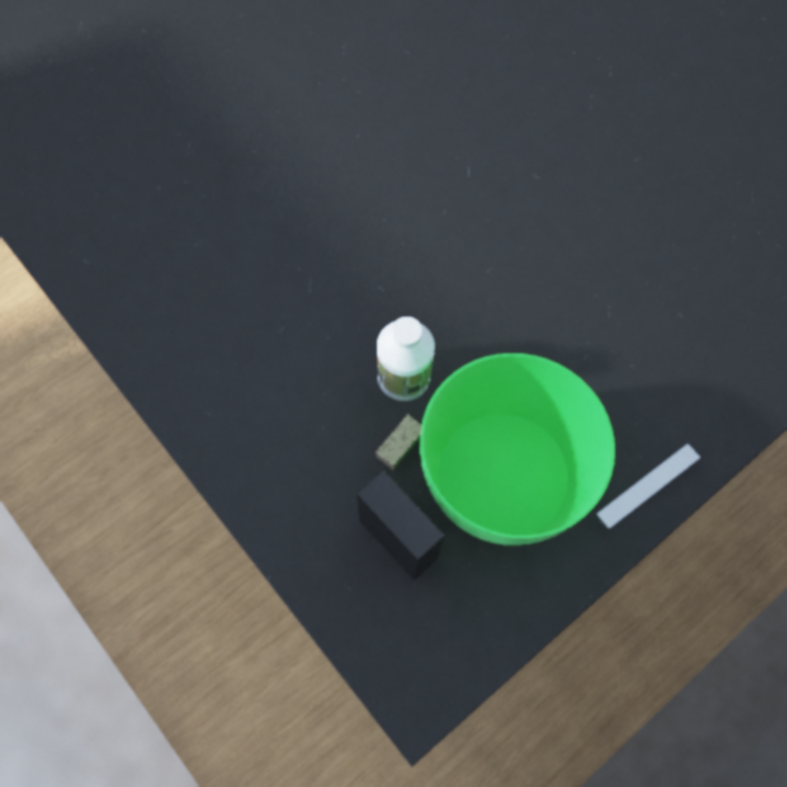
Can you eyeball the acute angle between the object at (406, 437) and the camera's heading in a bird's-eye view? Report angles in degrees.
37
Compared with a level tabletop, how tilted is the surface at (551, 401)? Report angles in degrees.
77
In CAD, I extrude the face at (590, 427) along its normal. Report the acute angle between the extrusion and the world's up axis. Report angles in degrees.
82
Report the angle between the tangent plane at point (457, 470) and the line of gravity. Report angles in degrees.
90
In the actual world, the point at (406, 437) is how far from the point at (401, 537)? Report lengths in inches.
6.5
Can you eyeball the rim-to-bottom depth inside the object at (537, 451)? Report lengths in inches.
4.5
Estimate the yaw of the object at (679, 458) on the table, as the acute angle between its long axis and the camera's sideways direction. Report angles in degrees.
37
